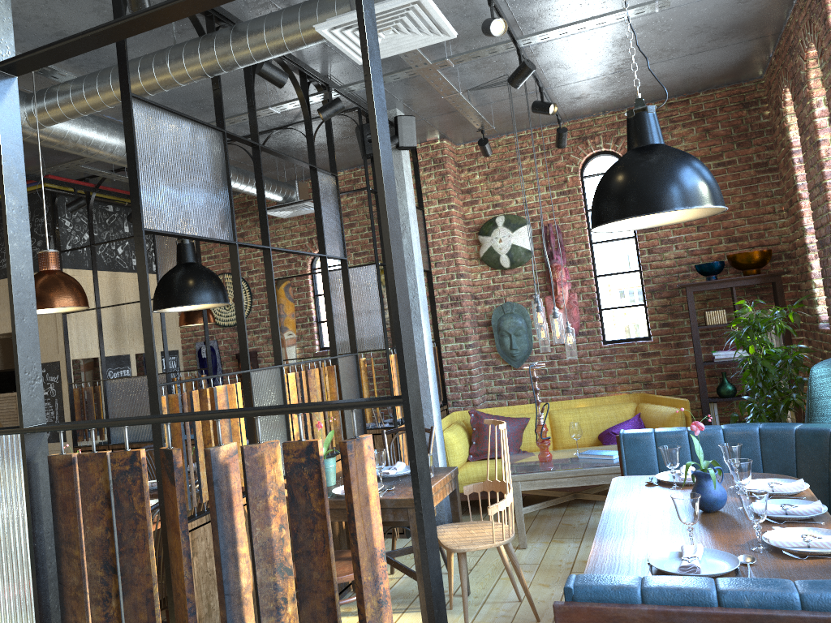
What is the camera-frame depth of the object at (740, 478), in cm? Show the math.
Edges: (739, 458), (739, 496)
Real span across the line of sight ≈ 15.3 cm
Span in the image = 496 - 458 = 38 px
Focal length ≈ 720 px
Depth = focal length · real span / span in the image = 720 · 15.3 / 38 = 289.9 cm
